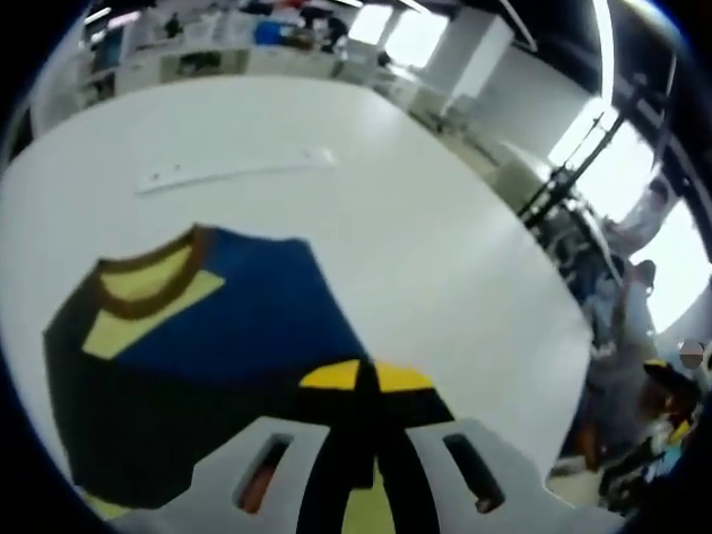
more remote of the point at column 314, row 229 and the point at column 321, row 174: the point at column 321, row 174
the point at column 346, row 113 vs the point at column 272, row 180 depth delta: 9.1 inches
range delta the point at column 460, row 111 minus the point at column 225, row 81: 92.5 inches
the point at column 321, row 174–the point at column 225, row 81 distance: 21.9 inches
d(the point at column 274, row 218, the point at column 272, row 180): 2.8 inches
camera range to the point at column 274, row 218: 9.9 inches
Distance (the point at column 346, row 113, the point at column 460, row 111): 134.5 inches
